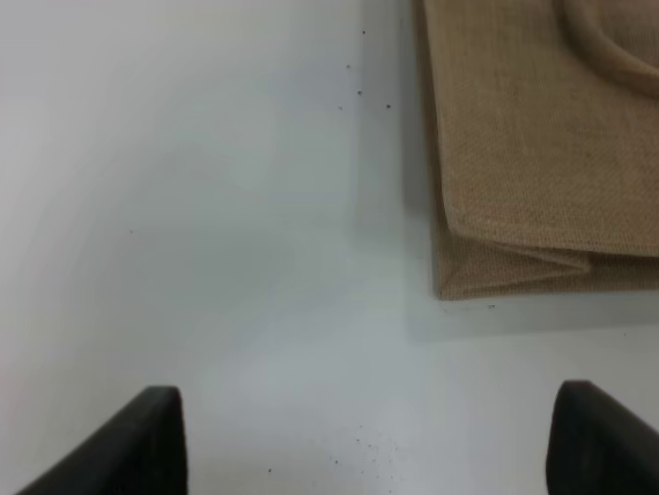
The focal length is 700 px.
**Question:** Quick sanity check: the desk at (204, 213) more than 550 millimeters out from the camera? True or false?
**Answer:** false

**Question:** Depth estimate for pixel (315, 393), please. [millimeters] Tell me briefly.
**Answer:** Pixel (315, 393) sits 330 millimeters from the camera.

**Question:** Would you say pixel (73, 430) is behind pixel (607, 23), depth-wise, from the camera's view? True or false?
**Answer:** false

